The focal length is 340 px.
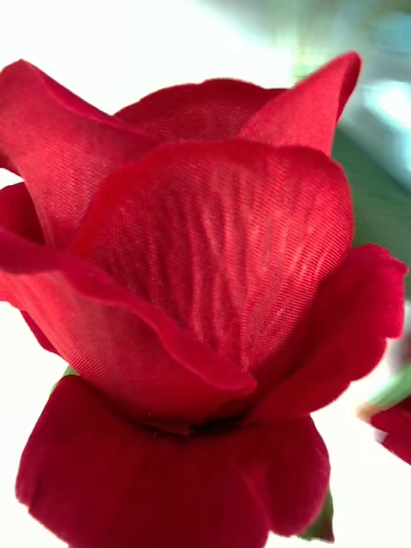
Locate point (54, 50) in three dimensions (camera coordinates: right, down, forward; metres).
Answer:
(-0.047, -0.070, 0.104)

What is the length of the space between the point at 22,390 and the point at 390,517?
0.772 ft

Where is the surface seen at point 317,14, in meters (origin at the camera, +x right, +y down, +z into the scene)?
(0.041, -0.094, 0.121)

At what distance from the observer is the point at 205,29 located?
11.3 cm

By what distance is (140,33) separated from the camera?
10.9 cm

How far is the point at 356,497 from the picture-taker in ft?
0.652

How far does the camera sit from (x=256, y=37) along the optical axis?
118 mm

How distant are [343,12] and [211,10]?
0.163ft

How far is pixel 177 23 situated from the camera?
111 millimetres

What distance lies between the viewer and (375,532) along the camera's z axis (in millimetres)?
213

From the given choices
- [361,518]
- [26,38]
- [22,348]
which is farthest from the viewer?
[361,518]

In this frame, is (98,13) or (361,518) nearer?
(98,13)

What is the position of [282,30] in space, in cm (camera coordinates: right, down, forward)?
(2.8, -8.8, 12.0)

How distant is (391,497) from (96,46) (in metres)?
0.281

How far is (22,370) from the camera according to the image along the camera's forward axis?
126mm

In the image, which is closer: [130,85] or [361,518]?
[130,85]

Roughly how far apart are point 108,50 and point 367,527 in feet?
0.939

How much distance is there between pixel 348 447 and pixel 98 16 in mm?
225

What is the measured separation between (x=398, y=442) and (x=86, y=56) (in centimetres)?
19.9

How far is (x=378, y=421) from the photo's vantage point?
16.0cm

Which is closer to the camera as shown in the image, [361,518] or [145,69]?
[145,69]

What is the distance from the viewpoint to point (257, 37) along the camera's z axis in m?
0.118

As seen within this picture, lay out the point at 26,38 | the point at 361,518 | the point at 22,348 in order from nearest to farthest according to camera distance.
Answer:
the point at 26,38, the point at 22,348, the point at 361,518
